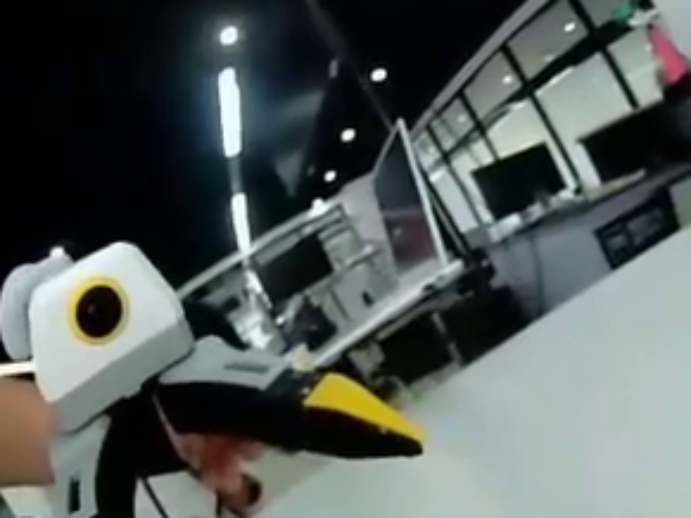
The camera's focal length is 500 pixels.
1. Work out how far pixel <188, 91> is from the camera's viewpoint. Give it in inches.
Depth: 121.6in.
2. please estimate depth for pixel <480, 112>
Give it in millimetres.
4447mm, roughly.
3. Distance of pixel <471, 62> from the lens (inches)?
Depth: 158.0in.
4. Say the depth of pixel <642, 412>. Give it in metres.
Close to 0.279m.
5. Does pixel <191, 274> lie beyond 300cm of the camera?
Yes.
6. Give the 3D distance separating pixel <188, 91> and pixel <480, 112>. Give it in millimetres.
~2623mm
